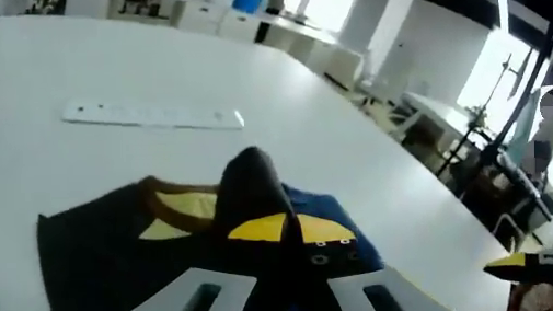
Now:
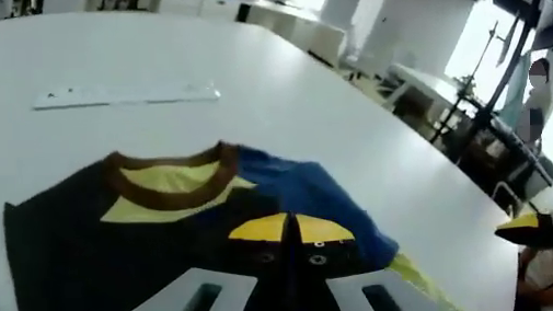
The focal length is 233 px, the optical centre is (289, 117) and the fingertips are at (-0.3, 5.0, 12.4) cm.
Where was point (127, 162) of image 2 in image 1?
[162, 187]
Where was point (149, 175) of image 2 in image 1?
[183, 200]
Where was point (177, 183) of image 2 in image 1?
[208, 209]
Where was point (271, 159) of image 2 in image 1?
[291, 191]
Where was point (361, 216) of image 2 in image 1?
[368, 246]
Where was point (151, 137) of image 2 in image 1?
[179, 162]
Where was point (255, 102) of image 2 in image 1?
[270, 119]
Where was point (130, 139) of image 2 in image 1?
[162, 163]
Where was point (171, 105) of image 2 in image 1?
[198, 132]
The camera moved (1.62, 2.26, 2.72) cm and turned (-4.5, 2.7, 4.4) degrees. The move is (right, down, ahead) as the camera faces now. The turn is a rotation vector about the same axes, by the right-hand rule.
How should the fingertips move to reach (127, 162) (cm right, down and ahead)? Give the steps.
In image 1: (162, 187)
Lens distortion: too large to triangulate
Depth ≈ 17.8 cm
Right of the camera ≈ -15.2 cm
Down from the camera ≈ 4.2 cm
From the fingertips = (right, down, depth) - fingertips = (-15.2, 4.2, 17.8) - (-0.3, 5.0, 12.4) = (-14.9, -0.8, 5.4) cm
Between the fingers? no
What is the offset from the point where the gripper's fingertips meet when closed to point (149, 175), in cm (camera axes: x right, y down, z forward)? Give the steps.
In image 1: (183, 200)
Lens distortion: too large to triangulate
Depth ≈ 17.9 cm
Right of the camera ≈ -12.7 cm
Down from the camera ≈ 5.2 cm
From the fingertips = (right, down, depth) - fingertips = (-12.7, 5.2, 17.9) - (-0.3, 5.0, 12.4) = (-12.4, 0.2, 5.5) cm
Between the fingers? no
